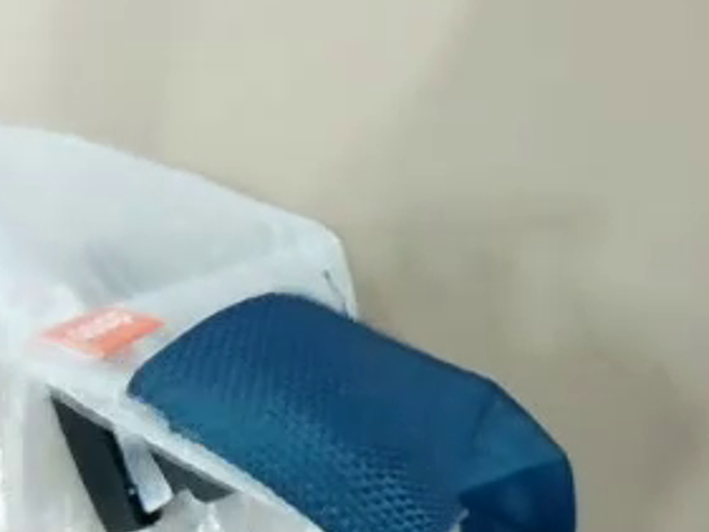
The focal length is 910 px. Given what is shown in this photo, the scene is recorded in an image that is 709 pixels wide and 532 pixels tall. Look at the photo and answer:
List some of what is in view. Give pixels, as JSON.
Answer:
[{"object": "blue handle", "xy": [357, 452]}]

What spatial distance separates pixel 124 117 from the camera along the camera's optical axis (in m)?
0.395

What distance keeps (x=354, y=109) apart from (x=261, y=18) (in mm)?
60

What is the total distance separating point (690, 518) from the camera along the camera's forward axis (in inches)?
13.27

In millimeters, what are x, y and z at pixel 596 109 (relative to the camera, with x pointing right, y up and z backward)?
(99, 66, -366)

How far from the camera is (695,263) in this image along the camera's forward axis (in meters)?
0.353

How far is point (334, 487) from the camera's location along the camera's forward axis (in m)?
0.127

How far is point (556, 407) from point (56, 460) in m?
0.204

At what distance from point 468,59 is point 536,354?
12.5cm

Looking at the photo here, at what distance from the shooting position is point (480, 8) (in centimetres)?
37.6

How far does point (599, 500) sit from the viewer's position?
0.343 meters

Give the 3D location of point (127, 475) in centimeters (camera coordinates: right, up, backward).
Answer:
(-8.9, -7.9, -34.1)

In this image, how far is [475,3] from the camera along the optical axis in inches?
14.83

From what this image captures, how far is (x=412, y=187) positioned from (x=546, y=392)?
98mm

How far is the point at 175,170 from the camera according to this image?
1.258 ft
